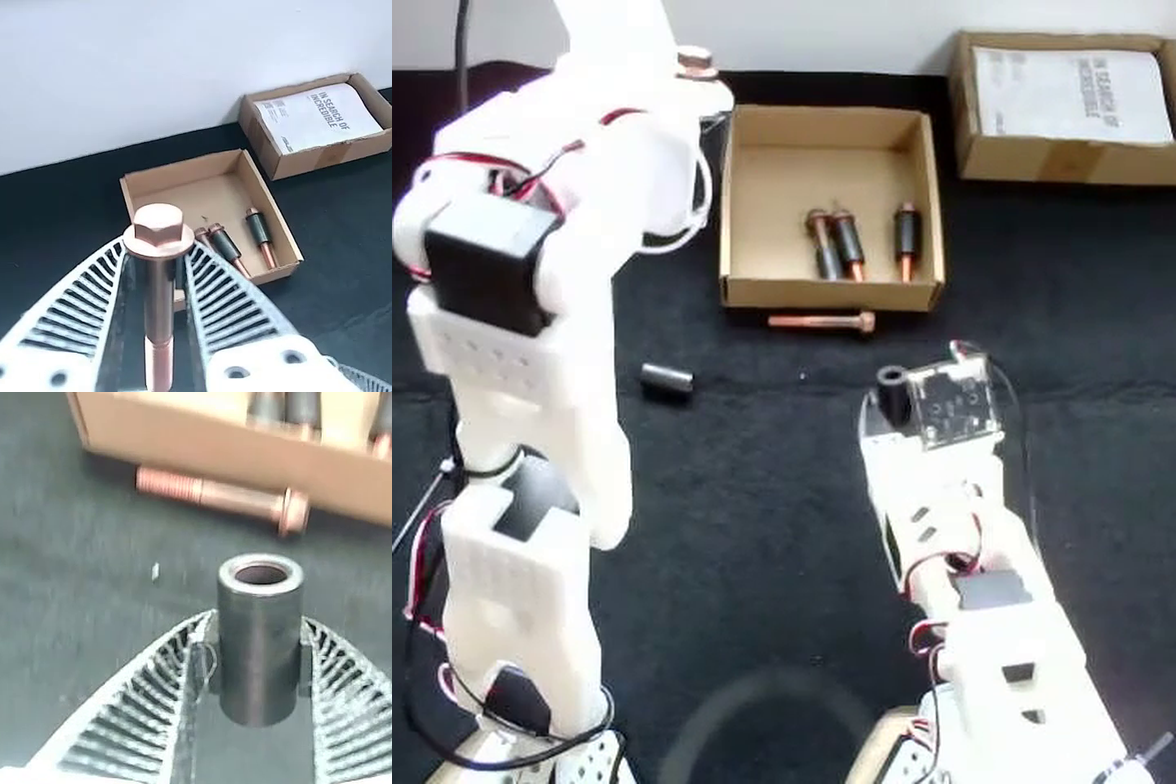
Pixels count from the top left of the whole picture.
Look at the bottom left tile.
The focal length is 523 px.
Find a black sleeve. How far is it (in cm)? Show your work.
Pixel: (261, 639)
Endpoints: (260, 553), (260, 726)
Span in pixels = 726 - 553 = 173 px
Actual span ~ 4.0 cm
Depth = focal length * actual span / span in pixels = 523 * 4.0 / 173 = 12.1 cm
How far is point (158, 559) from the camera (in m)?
0.215
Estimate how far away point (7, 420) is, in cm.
24.4
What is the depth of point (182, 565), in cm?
21.3
